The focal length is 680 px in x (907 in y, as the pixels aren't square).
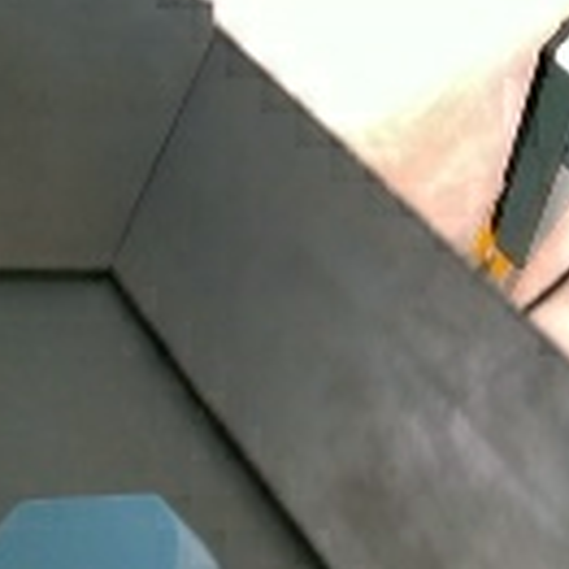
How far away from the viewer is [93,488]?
386 mm

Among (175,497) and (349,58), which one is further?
(349,58)

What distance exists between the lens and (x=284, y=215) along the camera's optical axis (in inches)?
21.66

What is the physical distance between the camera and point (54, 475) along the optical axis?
1.235 feet

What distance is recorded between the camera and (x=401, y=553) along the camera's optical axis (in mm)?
430

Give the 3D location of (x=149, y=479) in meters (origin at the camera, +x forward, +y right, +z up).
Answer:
(0.415, -0.078, -0.085)

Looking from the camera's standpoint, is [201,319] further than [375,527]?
Yes

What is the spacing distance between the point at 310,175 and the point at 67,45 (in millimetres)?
206

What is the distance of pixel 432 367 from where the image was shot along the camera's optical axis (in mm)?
484

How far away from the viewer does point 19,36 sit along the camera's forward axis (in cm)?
47.7

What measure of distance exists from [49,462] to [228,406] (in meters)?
0.132

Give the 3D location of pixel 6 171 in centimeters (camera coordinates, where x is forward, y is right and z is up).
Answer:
(46.7, -18.8, 5.8)

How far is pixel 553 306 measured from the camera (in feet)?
1.885

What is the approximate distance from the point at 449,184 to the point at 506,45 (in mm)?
111

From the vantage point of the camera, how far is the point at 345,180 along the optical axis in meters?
0.563

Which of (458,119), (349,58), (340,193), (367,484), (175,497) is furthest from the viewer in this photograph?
(349,58)

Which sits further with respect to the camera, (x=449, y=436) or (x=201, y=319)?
(x=201, y=319)

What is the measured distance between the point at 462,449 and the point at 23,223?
1.049 ft

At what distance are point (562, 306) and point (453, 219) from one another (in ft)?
0.359

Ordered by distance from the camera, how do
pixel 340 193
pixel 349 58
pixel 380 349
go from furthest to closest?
pixel 349 58 > pixel 340 193 > pixel 380 349

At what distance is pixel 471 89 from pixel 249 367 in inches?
11.79

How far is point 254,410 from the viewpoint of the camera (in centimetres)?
47.7

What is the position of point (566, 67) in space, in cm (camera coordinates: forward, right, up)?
(9.5, 4.1, 2.4)
